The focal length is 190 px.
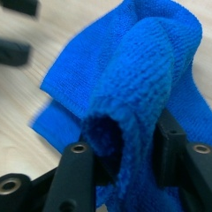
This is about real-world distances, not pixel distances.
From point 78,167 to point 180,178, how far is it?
40 millimetres

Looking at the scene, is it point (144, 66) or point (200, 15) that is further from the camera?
point (200, 15)

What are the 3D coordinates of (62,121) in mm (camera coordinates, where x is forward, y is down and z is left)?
(146, 12, 33)

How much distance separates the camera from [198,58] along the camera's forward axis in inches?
6.31

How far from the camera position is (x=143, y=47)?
87 mm

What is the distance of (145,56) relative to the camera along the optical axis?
0.083 m

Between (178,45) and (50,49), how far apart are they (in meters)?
0.165

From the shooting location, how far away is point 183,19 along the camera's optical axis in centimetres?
12.9

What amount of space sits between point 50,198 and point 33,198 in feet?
0.053

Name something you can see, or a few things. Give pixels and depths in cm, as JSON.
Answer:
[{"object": "cloth", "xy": [137, 88], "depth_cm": 7.5}]

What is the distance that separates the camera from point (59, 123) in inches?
5.75

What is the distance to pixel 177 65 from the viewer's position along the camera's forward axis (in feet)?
0.324

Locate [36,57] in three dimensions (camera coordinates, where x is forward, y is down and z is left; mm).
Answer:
(225, -56, 80)

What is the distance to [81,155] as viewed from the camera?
6.7 centimetres

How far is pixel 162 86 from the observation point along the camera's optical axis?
7.9 centimetres

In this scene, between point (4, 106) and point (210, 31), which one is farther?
point (4, 106)

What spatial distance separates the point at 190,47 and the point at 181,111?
0.125 ft

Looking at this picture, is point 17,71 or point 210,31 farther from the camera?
point 17,71
